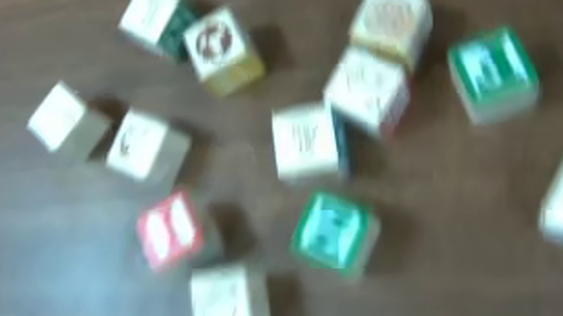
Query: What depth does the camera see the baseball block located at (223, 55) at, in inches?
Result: I'd say 12.4 in.
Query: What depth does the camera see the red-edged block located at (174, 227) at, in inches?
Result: I'd say 11.7 in.
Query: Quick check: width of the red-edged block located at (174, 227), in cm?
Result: The red-edged block located at (174, 227): about 3.6 cm.
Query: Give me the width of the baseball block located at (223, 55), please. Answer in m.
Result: Approximately 0.033 m.
